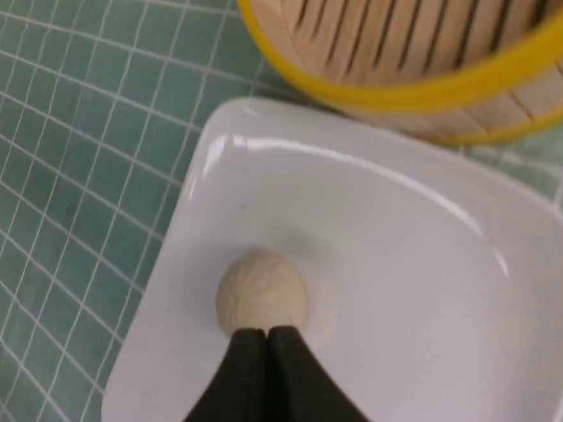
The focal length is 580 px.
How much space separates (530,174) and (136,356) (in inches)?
10.72

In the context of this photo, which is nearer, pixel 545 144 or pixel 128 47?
pixel 545 144

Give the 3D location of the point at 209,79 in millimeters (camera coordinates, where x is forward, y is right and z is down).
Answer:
(432, -54, -98)

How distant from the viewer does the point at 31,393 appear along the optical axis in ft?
1.66

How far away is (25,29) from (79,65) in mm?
143

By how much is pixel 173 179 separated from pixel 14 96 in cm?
30.8

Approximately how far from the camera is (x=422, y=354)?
28.9 centimetres

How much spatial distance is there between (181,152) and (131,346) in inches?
5.81

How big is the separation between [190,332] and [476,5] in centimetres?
25.8

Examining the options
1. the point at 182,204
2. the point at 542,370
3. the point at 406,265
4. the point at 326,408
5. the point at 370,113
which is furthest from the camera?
the point at 182,204

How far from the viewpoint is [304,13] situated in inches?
13.06

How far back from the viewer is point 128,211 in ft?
1.54

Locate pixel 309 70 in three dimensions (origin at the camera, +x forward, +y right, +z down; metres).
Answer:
(0.303, 0.014, -0.073)

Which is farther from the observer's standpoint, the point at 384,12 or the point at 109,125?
the point at 109,125

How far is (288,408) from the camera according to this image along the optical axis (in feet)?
0.28

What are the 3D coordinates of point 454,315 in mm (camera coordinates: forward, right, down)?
(282, 82, 50)

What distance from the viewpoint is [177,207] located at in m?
0.39

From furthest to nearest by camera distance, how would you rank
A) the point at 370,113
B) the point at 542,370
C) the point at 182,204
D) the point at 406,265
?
the point at 182,204 > the point at 406,265 > the point at 370,113 > the point at 542,370

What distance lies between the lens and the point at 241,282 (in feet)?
1.03

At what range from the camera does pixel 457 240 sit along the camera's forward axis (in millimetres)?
286

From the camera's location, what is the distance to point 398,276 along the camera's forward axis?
0.30 meters

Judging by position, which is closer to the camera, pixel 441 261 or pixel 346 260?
pixel 441 261

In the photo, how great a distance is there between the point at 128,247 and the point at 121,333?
0.07 m
